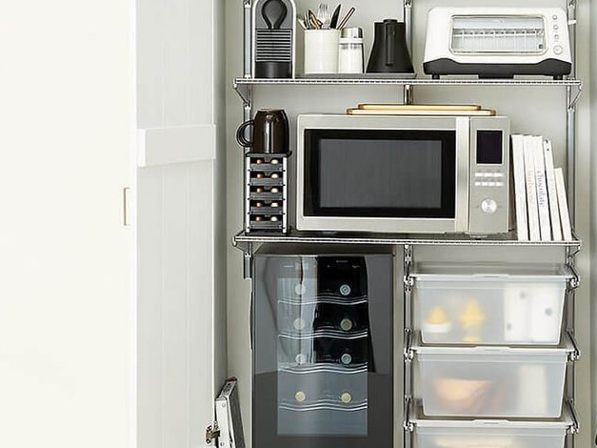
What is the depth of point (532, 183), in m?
2.682
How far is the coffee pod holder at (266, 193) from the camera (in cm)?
269.7
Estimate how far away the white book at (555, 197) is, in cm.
268.4
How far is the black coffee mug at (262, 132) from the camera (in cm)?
269.5
